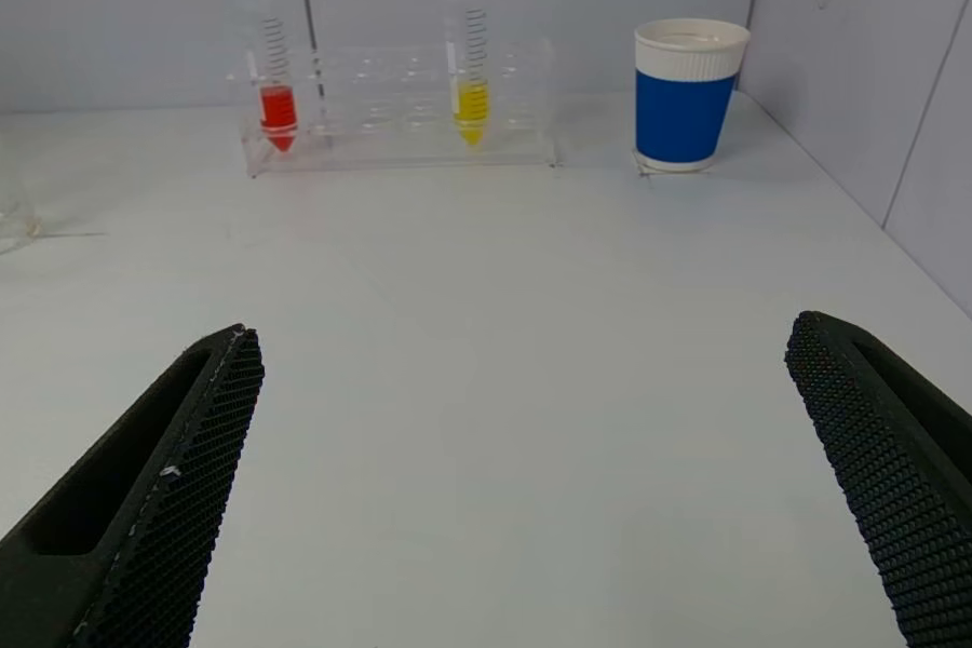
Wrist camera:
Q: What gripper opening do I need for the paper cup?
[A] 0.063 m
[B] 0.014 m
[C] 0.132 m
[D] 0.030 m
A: A
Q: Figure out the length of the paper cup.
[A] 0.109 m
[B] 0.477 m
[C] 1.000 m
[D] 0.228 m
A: A
